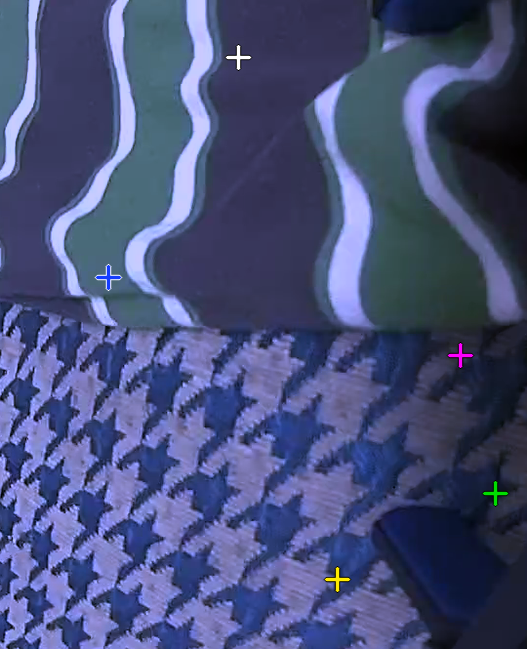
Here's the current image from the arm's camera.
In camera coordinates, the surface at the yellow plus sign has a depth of 164 mm.
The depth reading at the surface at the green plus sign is 141 mm.
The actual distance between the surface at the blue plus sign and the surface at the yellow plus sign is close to 95 mm.
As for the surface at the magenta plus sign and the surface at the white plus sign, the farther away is the surface at the white plus sign.
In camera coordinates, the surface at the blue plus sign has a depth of 184 mm.
